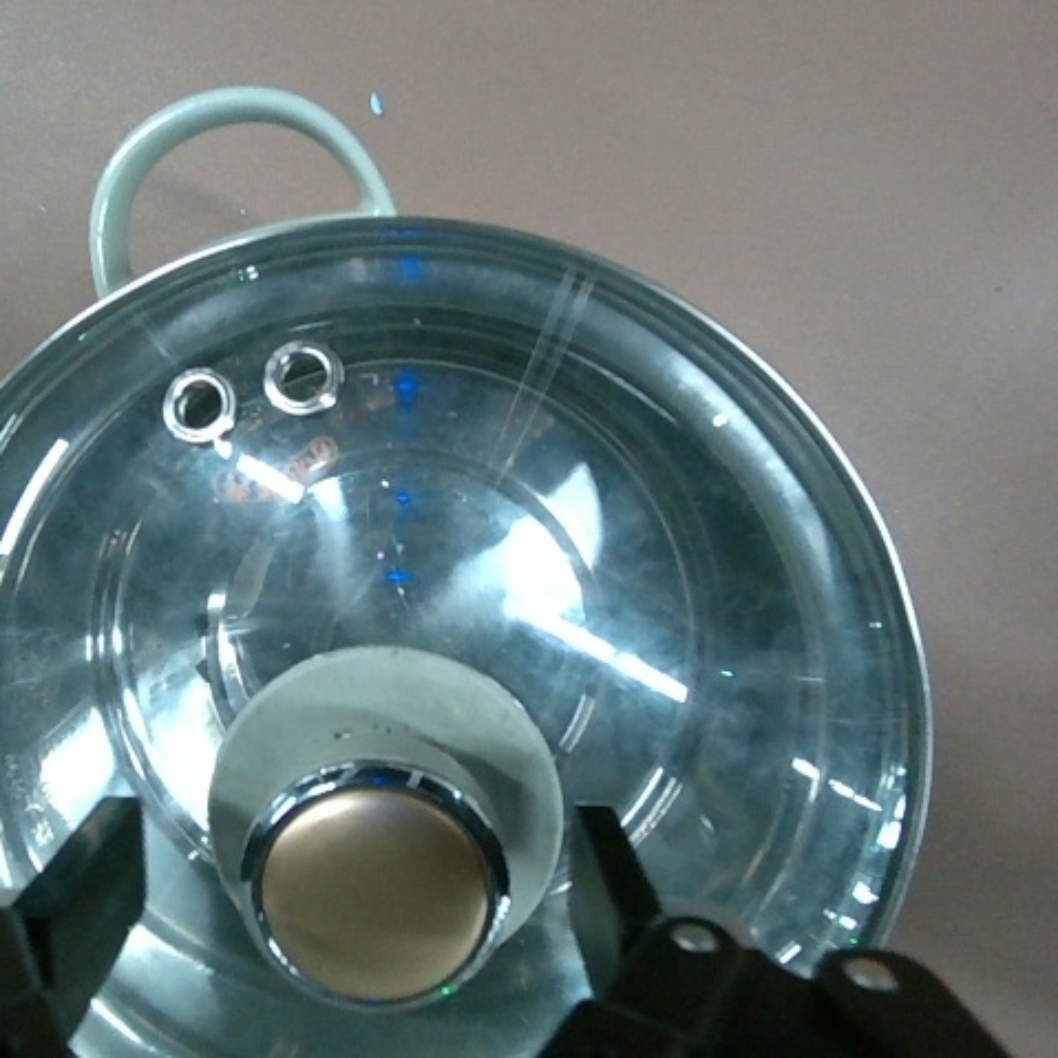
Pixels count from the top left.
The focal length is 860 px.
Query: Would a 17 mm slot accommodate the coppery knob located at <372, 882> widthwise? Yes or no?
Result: No.
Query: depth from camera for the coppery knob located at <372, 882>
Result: The coppery knob located at <372, 882> appears at a camera distance of 132 mm.
